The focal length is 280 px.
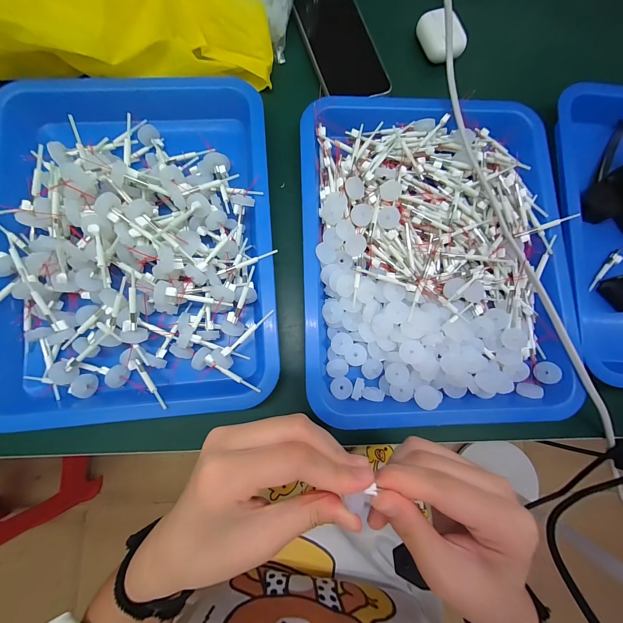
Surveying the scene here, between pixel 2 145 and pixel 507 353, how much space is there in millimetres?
525

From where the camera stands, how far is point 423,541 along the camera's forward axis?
5.82 inches

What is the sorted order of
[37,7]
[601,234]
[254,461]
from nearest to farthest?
1. [254,461]
2. [37,7]
3. [601,234]

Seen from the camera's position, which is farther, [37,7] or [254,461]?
[37,7]

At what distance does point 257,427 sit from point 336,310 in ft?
0.426

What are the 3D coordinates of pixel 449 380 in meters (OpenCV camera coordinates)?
(0.128, 0.064, 0.256)

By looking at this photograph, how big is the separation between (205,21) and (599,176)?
0.460 m

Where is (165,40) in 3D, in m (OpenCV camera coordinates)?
(-0.148, -0.275, 0.279)

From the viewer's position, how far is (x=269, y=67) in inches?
11.94

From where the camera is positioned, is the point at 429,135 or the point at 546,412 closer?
the point at 546,412

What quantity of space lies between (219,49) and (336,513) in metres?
0.436

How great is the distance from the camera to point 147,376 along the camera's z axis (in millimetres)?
246

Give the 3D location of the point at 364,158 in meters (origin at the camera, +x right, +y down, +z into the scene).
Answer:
(0.056, -0.160, 0.288)

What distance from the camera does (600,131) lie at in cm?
32.4

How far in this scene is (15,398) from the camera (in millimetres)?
245

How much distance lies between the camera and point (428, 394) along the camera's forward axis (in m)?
0.252

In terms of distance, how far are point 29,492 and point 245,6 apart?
4.740 ft

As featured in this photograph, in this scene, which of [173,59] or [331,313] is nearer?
[331,313]

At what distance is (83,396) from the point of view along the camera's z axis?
0.247 meters

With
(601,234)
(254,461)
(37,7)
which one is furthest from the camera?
(601,234)

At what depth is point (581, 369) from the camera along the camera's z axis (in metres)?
0.256

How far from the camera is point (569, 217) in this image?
272 mm

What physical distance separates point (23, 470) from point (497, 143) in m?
1.508
